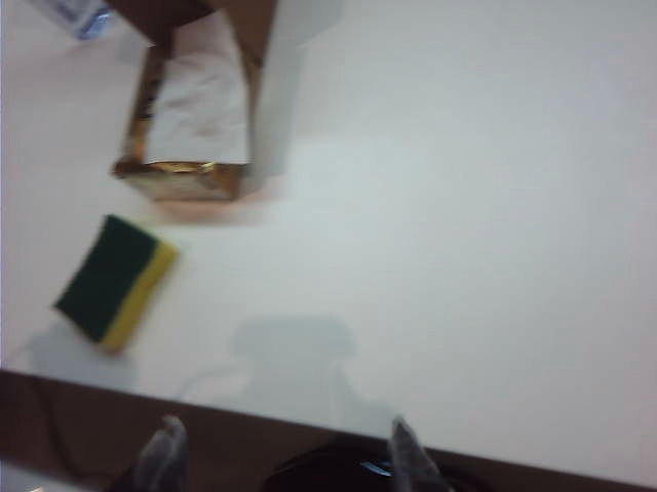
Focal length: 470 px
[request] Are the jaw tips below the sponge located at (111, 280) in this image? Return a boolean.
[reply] True
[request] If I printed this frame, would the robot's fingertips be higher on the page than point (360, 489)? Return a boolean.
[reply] True
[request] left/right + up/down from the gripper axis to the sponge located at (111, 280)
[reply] Left 7.5 inches / down 6.2 inches
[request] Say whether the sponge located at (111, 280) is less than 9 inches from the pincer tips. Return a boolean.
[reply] False
